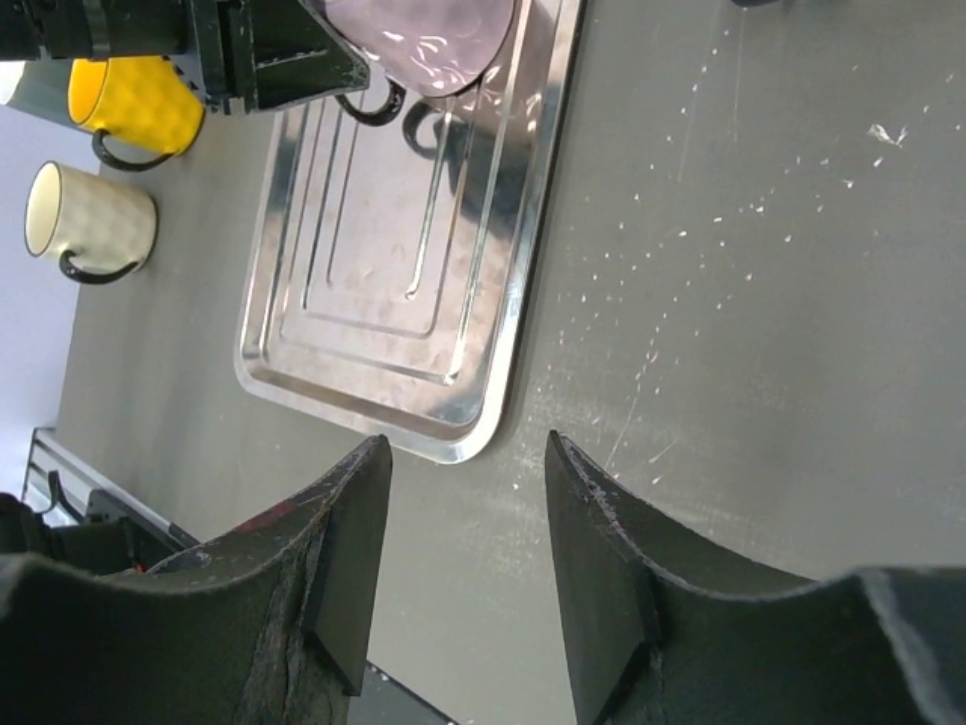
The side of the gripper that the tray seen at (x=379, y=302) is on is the left.
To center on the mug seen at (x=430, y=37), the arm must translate left.
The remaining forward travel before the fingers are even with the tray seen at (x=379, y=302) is 8 inches.
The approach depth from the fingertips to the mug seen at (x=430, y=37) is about 10 inches.
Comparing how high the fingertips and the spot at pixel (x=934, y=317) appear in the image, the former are lower.
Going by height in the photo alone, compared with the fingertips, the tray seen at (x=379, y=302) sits higher.
